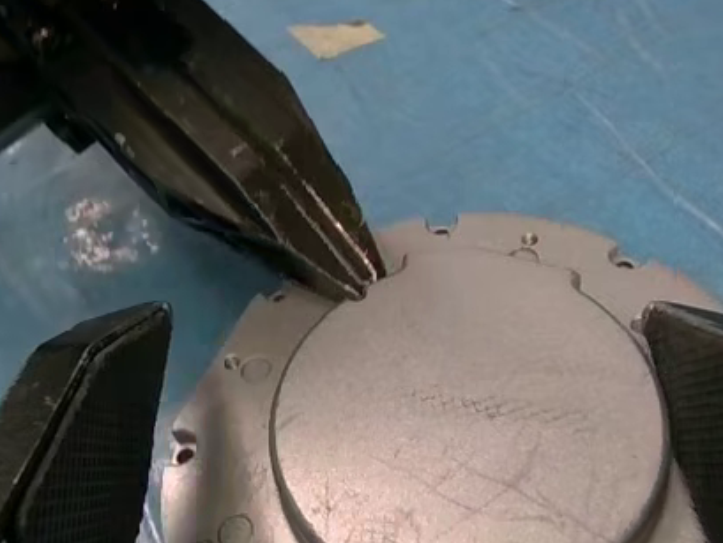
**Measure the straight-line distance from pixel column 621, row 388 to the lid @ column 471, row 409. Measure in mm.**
About 21 mm.

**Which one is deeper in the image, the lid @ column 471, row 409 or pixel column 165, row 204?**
Pixel column 165, row 204 lies farther out.

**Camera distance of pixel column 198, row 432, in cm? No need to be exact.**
The depth is 10 cm.

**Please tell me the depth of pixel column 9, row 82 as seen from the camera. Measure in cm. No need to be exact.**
Maybe 13 cm.

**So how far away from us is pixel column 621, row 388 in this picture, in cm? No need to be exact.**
The camera is 10 cm from pixel column 621, row 388.

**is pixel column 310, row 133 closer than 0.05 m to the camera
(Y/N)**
N.

